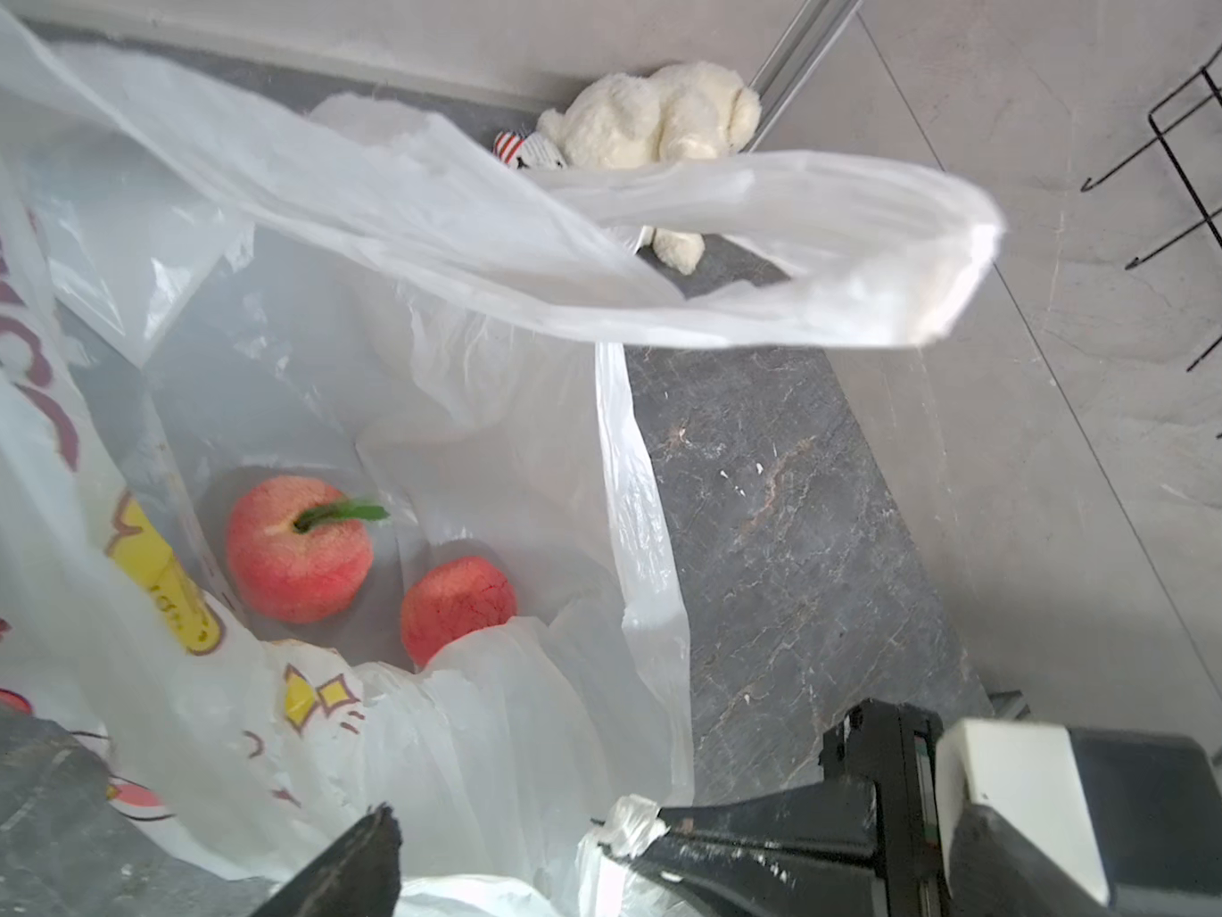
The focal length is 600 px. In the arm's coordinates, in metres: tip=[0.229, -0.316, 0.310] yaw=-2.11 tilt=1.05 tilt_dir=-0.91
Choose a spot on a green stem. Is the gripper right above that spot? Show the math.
Green stem: pixel (342, 513)
Going straight down, the gripper lands at: (440, 849)
Error right in the picture ≈ -0.056 m
Error up in the picture ≈ 0.139 m
Picture right, in the arm's axes = (cos(yaw), sin(yaw)) = (cos(-2.11), sin(-2.11)) = (-0.513, -0.858)
Picture up, in the arm's axes = (-sin(yaw), cos(yaw)) = (0.858, -0.513)
Move = error right × picture right + error up × picture up = -0.056 × (-0.513, -0.858) + 0.139 × (0.858, -0.513) = (0.148, -0.023) m
New position = tip + move = (0.229, -0.316) + (0.148, -0.023) = (0.377, -0.339) m
Length of the move = √(0.148² + (-0.023)²) = 0.150 m
Lined up (within 0.02 m)? 0.150 ≥ 0.02, so no
